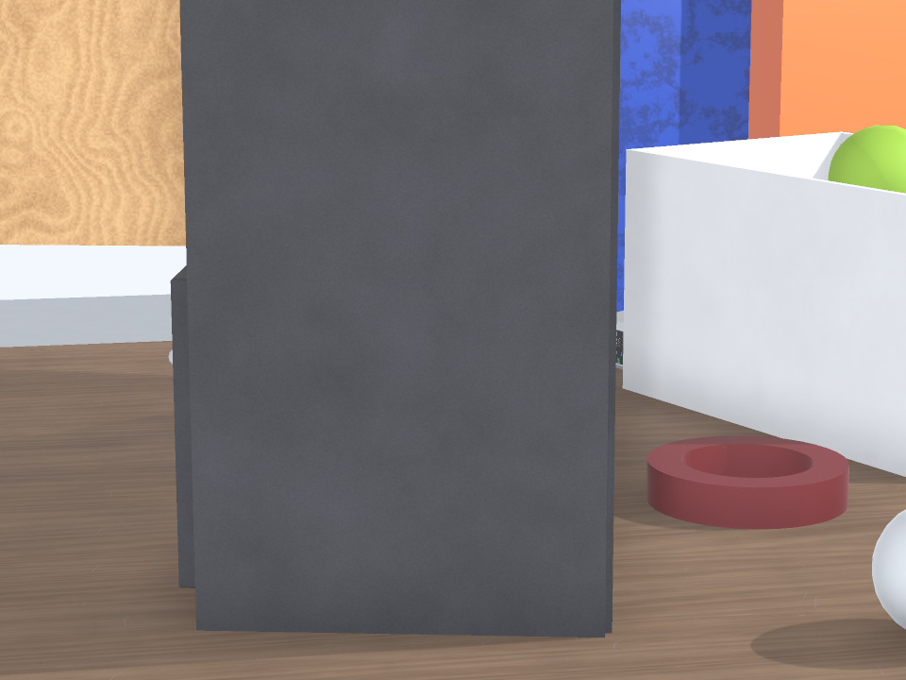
**Is the camera more than 70 centimeters away from the spot at pixel (x=86, y=170)? (yes/no)**
Yes

**Quick one: depth of the spot at pixel (x=573, y=236)?**
100.0 centimeters

**What distance is there between the spot at pixel (x=122, y=298) and the spot at pixel (x=216, y=313)?**
484.8 centimeters

**Please report the distance between the lens and the spot at pixel (x=255, y=361).**
102.1 centimeters

**The spot at pixel (x=625, y=374) or the spot at pixel (x=552, y=365): which one is farther away from the camera?**
The spot at pixel (x=625, y=374)

**Depth check: is the spot at pixel (x=122, y=298) in front of the spot at pixel (x=216, y=313) from the camera's point of view? (yes/no)**
No

